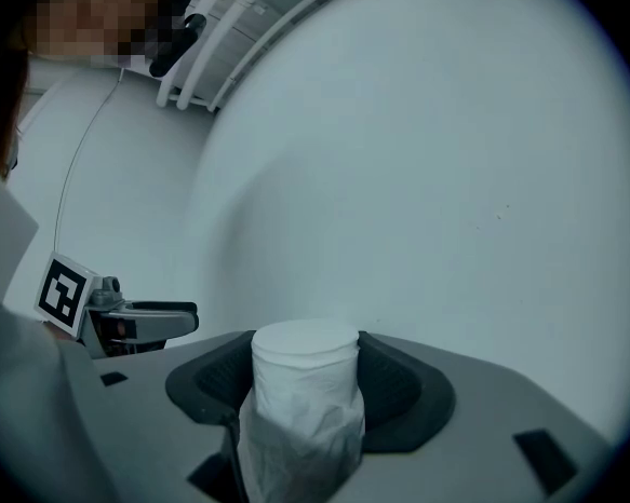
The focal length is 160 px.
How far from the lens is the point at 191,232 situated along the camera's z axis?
1.758 feet

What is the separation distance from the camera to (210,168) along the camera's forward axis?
51.2cm

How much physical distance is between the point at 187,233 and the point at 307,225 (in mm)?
737

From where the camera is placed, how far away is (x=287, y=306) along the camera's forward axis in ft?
0.491

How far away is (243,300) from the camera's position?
0.207 meters

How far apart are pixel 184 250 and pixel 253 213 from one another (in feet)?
2.150

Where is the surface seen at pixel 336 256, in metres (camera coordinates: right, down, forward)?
(0.016, 0.004, 0.123)

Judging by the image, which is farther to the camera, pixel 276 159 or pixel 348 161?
pixel 276 159

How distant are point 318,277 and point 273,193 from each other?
4.83 inches

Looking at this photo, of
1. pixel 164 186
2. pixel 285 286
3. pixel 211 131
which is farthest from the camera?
pixel 211 131

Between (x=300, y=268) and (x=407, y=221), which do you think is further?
(x=300, y=268)

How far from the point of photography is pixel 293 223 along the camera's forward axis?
0.525ft

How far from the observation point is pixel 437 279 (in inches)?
3.11

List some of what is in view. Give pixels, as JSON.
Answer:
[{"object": "roll", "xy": [304, 410]}]

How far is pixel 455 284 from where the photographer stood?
72 mm

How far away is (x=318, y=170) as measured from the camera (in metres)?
0.148

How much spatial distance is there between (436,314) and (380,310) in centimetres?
3.3

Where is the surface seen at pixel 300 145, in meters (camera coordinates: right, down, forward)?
(-0.015, -0.125, 0.172)
